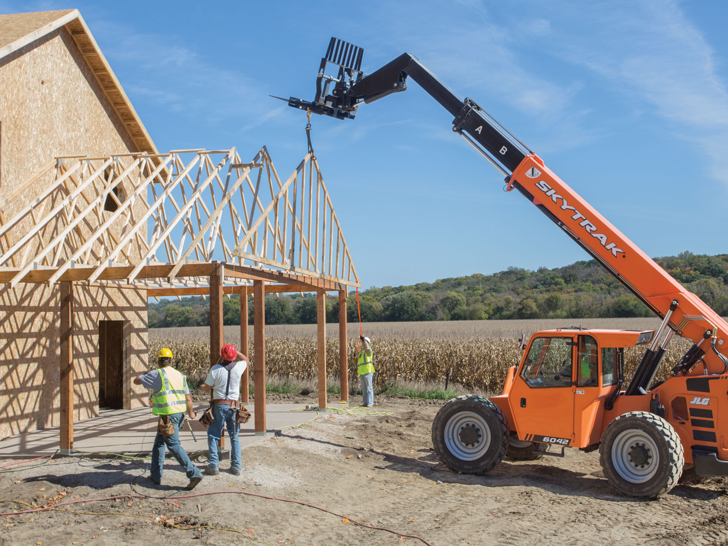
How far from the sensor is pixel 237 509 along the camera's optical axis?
7.91 m

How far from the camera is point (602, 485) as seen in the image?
966 centimetres

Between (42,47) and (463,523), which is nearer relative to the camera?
(463,523)

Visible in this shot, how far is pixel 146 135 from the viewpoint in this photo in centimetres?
1648

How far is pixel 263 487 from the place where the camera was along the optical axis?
8929 millimetres

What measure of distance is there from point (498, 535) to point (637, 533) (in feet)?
5.31

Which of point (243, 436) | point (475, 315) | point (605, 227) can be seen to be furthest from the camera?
point (475, 315)

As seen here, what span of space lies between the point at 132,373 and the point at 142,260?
7.57m

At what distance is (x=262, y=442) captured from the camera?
1132cm

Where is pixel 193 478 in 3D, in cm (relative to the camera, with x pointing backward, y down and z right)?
(-840, 267, -221)

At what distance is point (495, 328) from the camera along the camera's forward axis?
32348 millimetres

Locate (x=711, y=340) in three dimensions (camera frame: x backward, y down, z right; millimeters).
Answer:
(-8762, 910, 4692)

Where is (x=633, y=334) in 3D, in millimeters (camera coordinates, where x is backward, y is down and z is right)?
(-9475, 893, 3939)

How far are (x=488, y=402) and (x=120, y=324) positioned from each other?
32.6 feet

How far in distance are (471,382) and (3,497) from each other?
49.4 ft

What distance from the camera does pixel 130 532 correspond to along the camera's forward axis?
720cm

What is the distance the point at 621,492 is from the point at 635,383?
1573 millimetres

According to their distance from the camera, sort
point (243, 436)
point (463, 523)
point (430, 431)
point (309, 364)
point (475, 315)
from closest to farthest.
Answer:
point (463, 523), point (243, 436), point (430, 431), point (309, 364), point (475, 315)

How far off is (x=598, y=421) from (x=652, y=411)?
751 mm

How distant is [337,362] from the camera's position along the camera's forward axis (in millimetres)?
23126

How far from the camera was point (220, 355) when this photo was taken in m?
9.52

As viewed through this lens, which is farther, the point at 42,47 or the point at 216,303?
the point at 42,47

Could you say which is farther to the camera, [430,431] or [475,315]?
[475,315]
